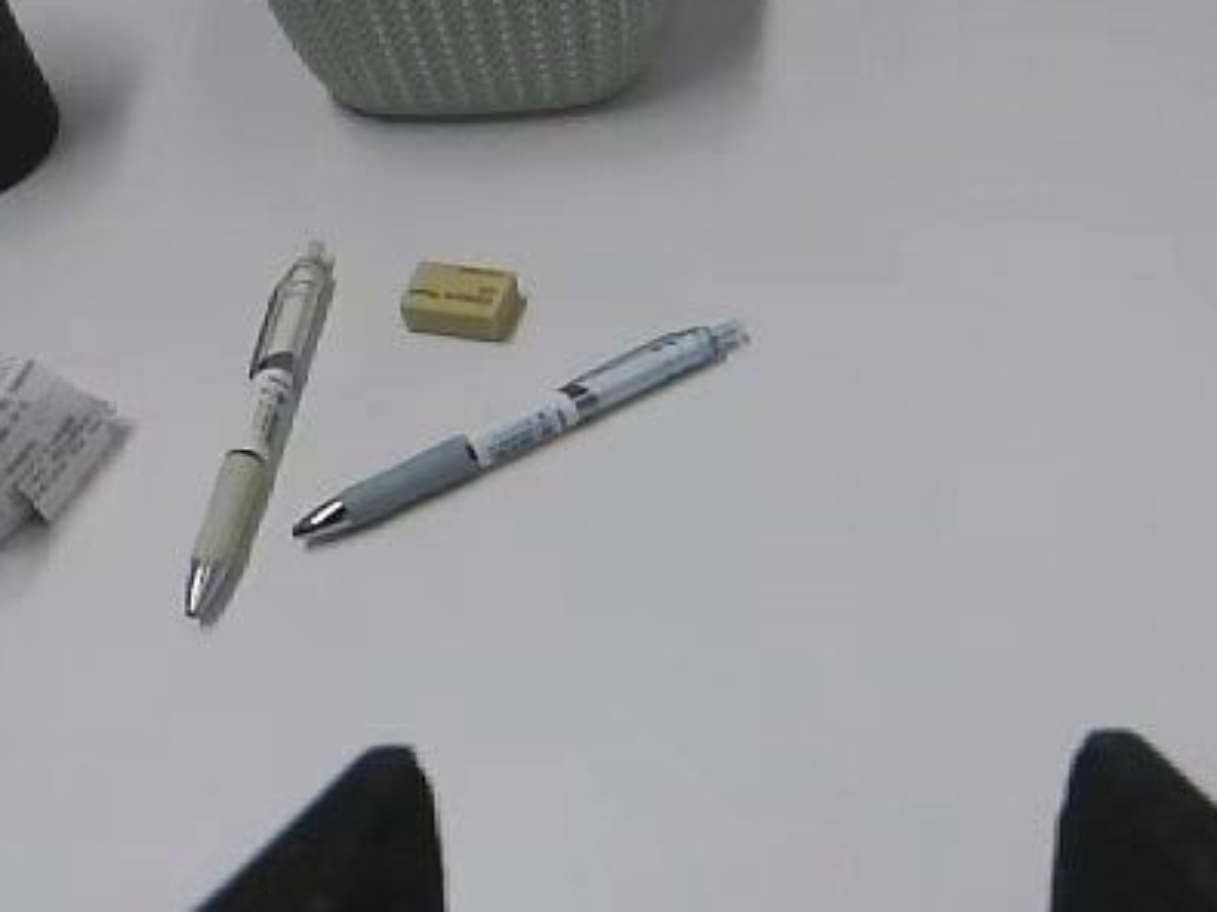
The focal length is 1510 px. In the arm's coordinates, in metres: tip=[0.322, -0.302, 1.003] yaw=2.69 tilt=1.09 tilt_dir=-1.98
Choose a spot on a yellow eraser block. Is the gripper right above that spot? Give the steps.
Yellow eraser block: at (448, 297)
Going straight down, the gripper lands: below the image
Error right in the image ≈ -0.103 m
Error up in the image ≈ 0.290 m
Image right, in the arm's axes = (cos(yaw), sin(yaw)) = (cos(2.69), sin(2.69)) = (-0.900, 0.436)
Image up, in the arm's axes = (-sin(yaw), cos(yaw)) = (-0.436, -0.900)
Move = error right * image right + error up * image up = -0.103 * (-0.900, 0.436) + 0.290 * (-0.436, -0.900) = (-0.034, -0.306) m
New position = tip + move = (0.322, -0.302) + (-0.034, -0.306) = (0.288, -0.608) m
Distance to move = sqrt((-0.034)^2 + (-0.306)^2) = 0.308 m
Lined up (within 0.02 m)? 0.308 >= 0.02, so no
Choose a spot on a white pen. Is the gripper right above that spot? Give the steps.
White pen: at (278, 368)
Going straight down, the gripper lands: below the image
Error right in the image ≈ -0.152 m
Error up in the image ≈ 0.267 m
Image right, in the arm's axes = (cos(yaw), sin(yaw)) = (cos(2.69), sin(2.69)) = (-0.900, 0.436)
Image up, in the arm's axes = (-sin(yaw), cos(yaw)) = (-0.436, -0.900)
Move = error right * image right + error up * image up = -0.152 * (-0.900, 0.436) + 0.267 * (-0.436, -0.900) = (0.020, -0.307) m
New position = tip + move = (0.322, -0.302) + (0.020, -0.307) = (0.342, -0.609) m
Distance to move = sqrt(0.020^2 + (-0.307)^2) = 0.308 m
Lined up (within 0.02 m)? 0.308 >= 0.02, so no
